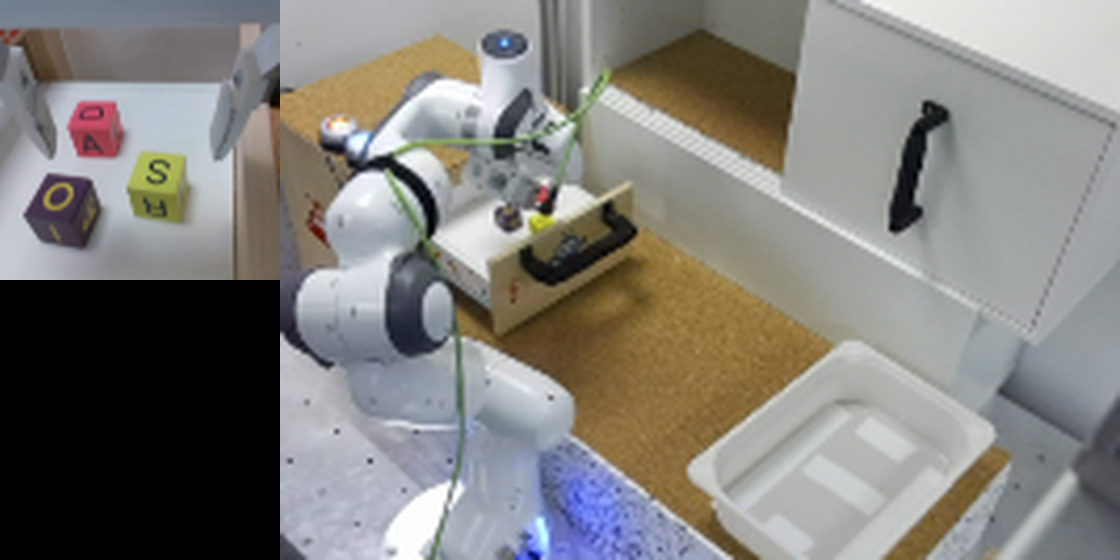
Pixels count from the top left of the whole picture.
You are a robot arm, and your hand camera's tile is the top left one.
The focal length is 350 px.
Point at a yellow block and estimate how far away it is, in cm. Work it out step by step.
Pixel: (154, 185)
Edges: (153, 215), (163, 155)
Apparent size = √((163 - 153)² + (215 - 155)²) = 61 px
Real size ≈ 4.1 cm
Depth = focal length × real size / apparent size = 350 × 4.1 / 61 = 23.5 cm
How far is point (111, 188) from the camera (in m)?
0.276
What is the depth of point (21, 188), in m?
0.288
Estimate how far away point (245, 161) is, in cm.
19.1
